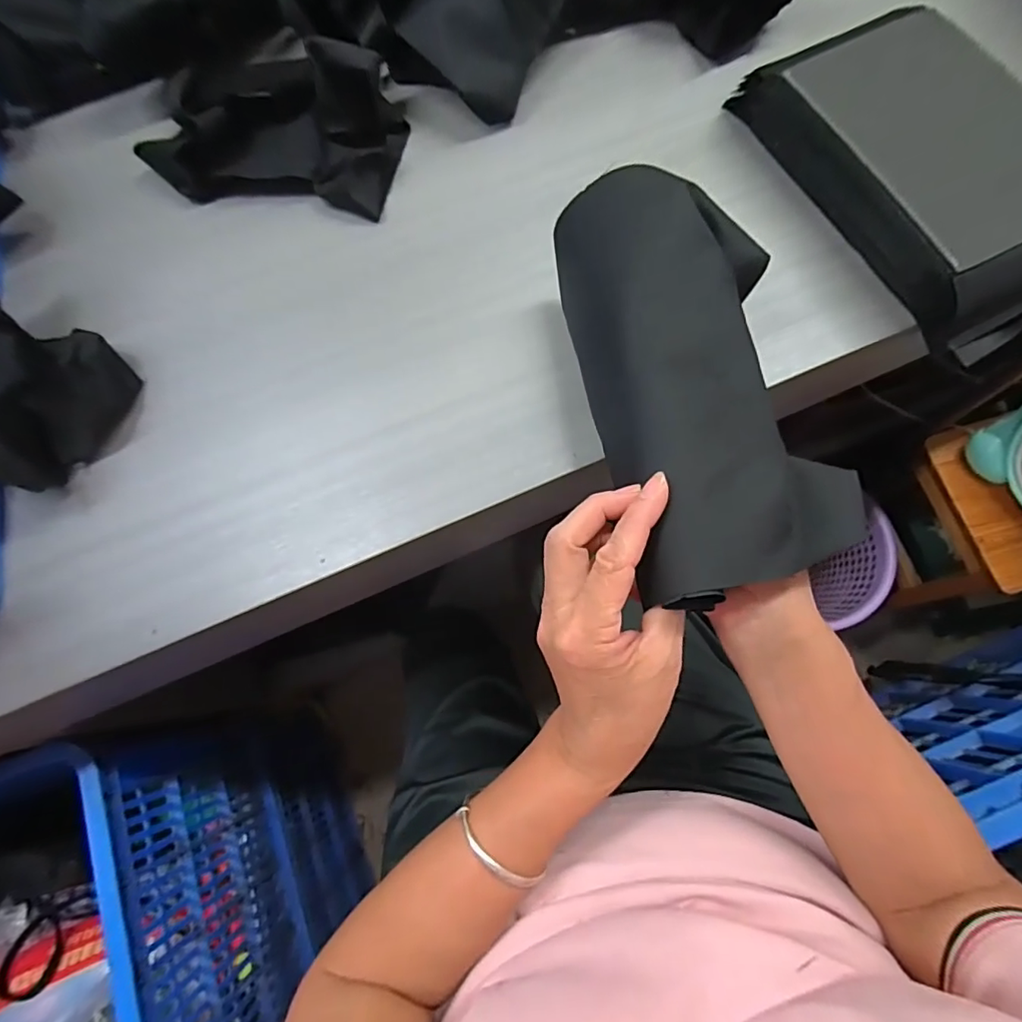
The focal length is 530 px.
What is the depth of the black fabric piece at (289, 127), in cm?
47.7
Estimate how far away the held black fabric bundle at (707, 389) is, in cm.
31.5
